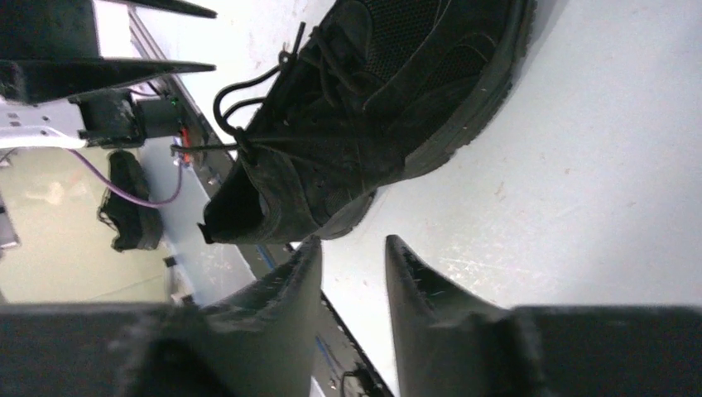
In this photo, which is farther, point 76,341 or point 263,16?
point 263,16

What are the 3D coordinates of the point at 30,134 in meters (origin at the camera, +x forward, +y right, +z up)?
(0.439, -0.404, 0.081)

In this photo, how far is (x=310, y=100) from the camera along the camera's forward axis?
191 millimetres

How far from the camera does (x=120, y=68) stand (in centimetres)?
21.4

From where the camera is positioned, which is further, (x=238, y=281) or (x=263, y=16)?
(x=238, y=281)

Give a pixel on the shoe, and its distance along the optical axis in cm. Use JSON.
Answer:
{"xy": [372, 107], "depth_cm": 17.4}

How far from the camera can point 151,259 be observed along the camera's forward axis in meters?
1.668

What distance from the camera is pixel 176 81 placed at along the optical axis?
581 millimetres

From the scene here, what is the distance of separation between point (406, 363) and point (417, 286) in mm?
19

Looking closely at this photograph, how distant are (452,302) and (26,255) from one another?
6.150 ft

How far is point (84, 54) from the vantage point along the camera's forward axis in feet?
0.748

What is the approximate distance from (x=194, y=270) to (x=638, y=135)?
0.807 m

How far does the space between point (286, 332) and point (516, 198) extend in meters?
0.175

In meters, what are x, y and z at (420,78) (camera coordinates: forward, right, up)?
(0.160, 0.030, 0.054)

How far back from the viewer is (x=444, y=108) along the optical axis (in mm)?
172

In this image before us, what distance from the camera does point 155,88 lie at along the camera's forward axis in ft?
1.997

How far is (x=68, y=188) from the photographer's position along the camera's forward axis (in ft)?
4.784

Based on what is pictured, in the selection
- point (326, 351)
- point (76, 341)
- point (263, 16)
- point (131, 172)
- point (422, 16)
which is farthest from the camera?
point (131, 172)
